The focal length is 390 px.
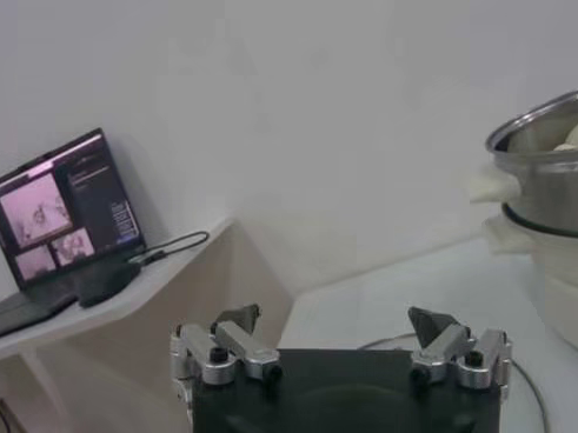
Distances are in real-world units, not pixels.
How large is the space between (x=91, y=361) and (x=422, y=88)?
1005 millimetres

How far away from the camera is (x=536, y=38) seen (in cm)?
56.9

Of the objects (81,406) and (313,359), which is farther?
(81,406)

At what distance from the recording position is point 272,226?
782 millimetres

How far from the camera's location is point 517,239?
356 millimetres

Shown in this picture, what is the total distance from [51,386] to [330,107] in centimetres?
101.4

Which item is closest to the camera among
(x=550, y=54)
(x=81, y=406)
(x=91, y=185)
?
(x=550, y=54)

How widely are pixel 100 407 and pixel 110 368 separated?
0.142 metres

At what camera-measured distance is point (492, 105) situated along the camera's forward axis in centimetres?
61.3

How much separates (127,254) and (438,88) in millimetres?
657

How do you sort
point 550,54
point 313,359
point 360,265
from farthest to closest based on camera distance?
point 360,265 → point 550,54 → point 313,359

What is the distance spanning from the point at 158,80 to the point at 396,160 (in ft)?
1.536

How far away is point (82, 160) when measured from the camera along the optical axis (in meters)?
0.810

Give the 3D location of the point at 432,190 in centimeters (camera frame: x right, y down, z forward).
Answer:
(25.9, -4.8, 67.9)

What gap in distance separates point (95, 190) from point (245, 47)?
416 mm

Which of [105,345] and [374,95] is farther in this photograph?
[105,345]

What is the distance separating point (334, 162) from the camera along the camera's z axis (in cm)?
71.0

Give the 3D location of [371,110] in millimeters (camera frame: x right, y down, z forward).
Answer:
(144, -185, 665)

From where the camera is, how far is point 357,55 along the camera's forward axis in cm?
64.5

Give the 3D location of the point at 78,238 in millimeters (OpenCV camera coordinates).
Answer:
(-439, 46, 845)

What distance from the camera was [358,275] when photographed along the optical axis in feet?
2.470

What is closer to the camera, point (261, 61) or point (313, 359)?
point (313, 359)

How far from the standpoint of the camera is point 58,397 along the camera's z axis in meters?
1.084
